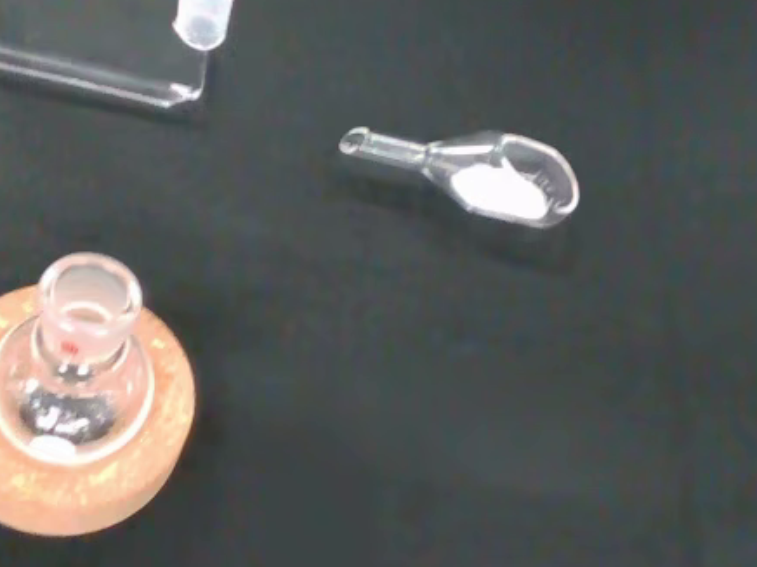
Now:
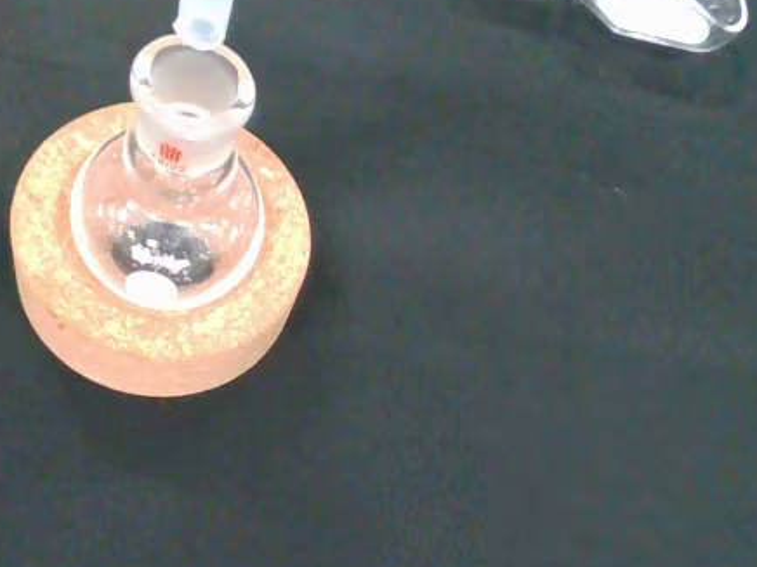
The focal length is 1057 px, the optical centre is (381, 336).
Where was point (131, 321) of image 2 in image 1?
[35, 475]
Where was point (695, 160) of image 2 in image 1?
[533, 319]
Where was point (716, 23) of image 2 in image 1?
[551, 204]
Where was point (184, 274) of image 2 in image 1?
[84, 431]
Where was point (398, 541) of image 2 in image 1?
out of view
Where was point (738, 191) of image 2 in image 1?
[570, 345]
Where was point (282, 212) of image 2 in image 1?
[170, 377]
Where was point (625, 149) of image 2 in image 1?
[474, 310]
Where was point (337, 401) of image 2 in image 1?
[216, 536]
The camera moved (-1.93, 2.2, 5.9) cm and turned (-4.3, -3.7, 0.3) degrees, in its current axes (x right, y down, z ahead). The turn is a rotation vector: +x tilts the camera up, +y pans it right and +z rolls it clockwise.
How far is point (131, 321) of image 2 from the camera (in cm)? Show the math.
In image 1: (35, 475)
Lens distortion: small
With the camera's turn undone = (35, 475) rotated by (4.3, 3.7, -0.3) degrees = (112, 395)
Parallax in y = 395 - 321 = 74 px
Pixels from centre = 395 - 336 = 59 px
Depth = (focal length * move down - pixels from centre * move ahead) / parallax = (1057 * 2.2 - 59 * 5.9) / 74 = (2325.4 - 348.1) / 74 = 1977.3 / 74 = 26.7 cm
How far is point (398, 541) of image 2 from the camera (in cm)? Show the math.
In image 1: out of view, so can't triangulate
Estimated depth: about 29.8 cm
